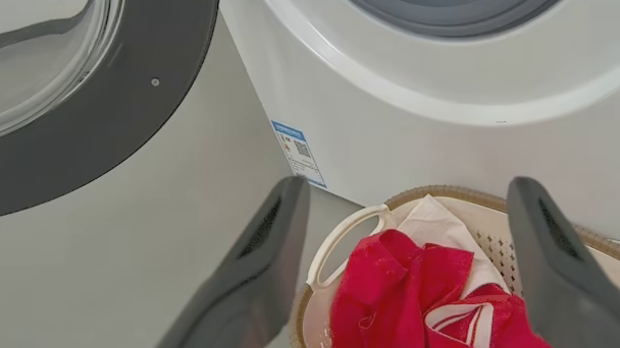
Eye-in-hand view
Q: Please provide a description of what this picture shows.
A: The picture shows a white front-loading appliance with its round door open, a pale basket holding red and whitish cloth in front of it, and two dark gripper fingers reaching in from the lower part of the view.
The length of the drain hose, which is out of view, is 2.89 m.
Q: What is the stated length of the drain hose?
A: It is 2.89 m.
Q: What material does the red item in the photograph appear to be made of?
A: The red item appears to be made of fabric.
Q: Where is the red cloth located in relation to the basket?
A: The red cloth is inside the basket.
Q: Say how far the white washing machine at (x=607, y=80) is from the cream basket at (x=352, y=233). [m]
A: 0.278 m
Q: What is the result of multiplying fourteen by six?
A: Fourteen multiplied by six equals eighty-four.
